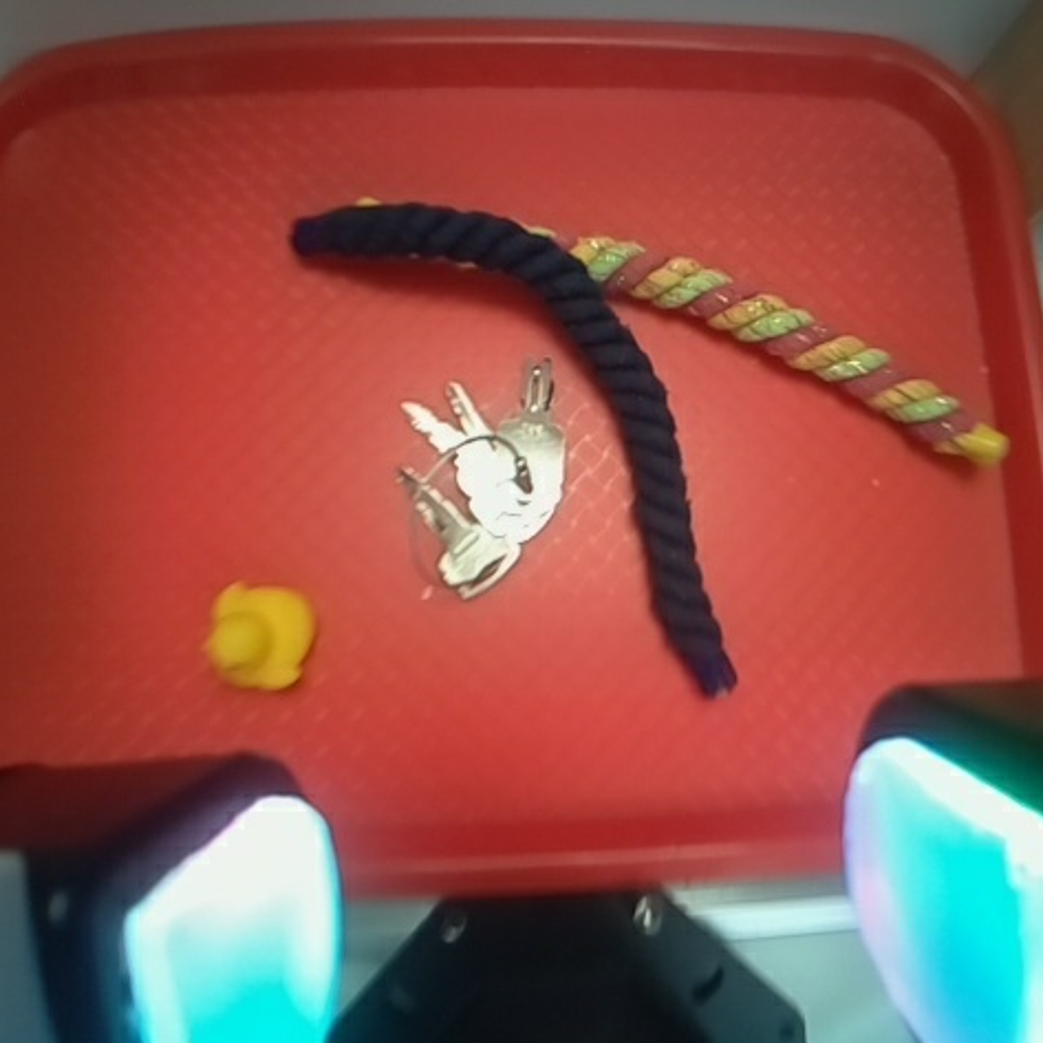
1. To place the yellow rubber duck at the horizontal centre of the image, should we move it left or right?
right
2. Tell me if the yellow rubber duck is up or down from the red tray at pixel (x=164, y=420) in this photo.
down
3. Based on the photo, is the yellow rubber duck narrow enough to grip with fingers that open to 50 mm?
yes
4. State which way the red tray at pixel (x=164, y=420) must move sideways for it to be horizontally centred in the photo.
right
